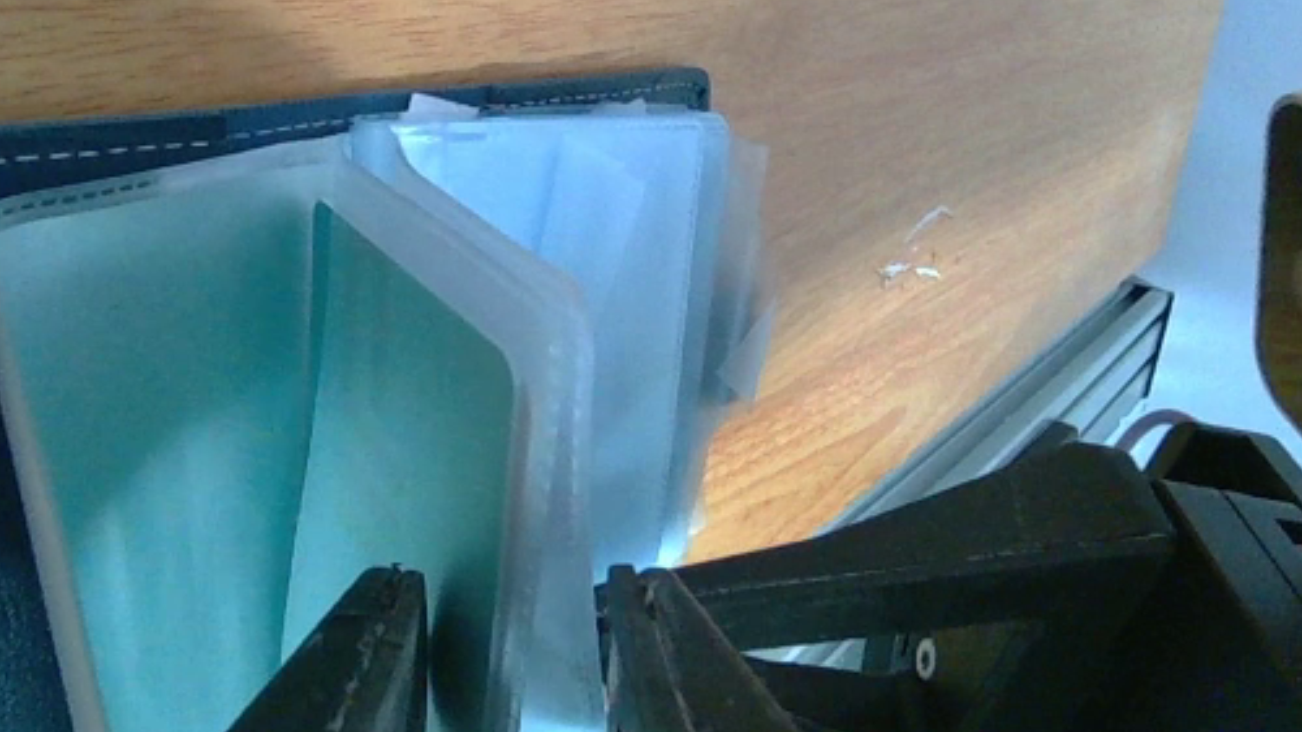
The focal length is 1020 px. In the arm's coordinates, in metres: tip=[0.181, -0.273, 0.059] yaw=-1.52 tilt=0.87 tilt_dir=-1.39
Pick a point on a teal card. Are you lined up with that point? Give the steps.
Teal card: at (423, 480)
Where the gripper would land if it went straight down: (338, 516)
Error right in the picture ≈ -0.001 m
Error up in the picture ≈ 0.011 m
Picture right, in the arm's axes = (cos(yaw), sin(yaw)) = (cos(-1.52), sin(-1.52)) = (0.051, -0.999)
Picture up, in the arm's axes = (-sin(yaw), cos(yaw)) = (0.999, 0.051)
Move = error right · picture right + error up · picture up = -0.001 · (0.051, -0.999) + 0.011 · (0.999, 0.051) = (0.011, 0.002) m
Goal = tip + move = (0.181, -0.273) + (0.011, 0.002) = (0.192, -0.271) m
Distance to move = √(0.011² + 0.002²) = 0.011 m
Lined up (within 0.02 m)? 0.011 < 0.02, so yes
